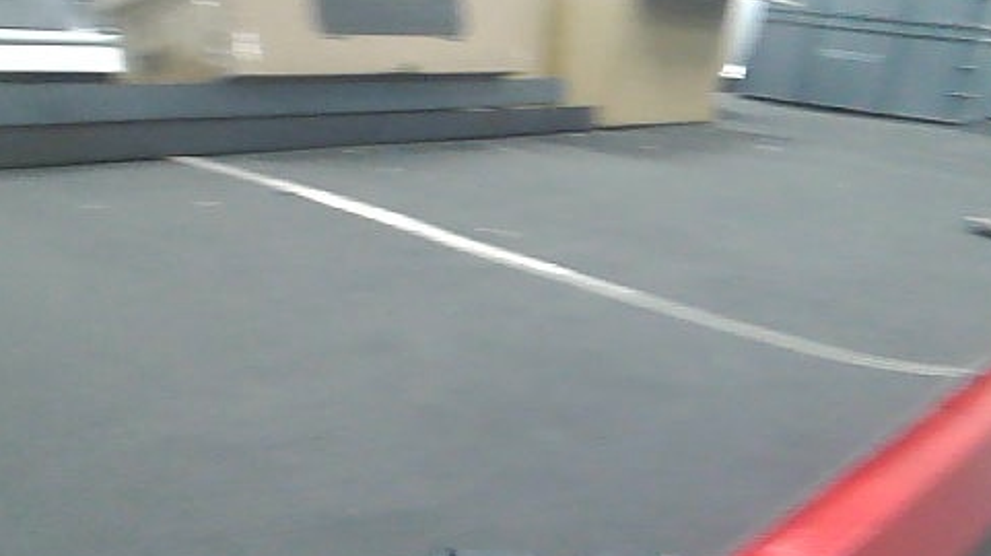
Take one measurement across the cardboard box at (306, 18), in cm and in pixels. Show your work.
True size ≈ 59.2 cm
Edges: (112, 18), (536, 18)
Size in the image = 536 − 112 = 424 px
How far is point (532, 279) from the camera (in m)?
0.79
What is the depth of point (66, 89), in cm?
103.4
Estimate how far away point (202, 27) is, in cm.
116.6
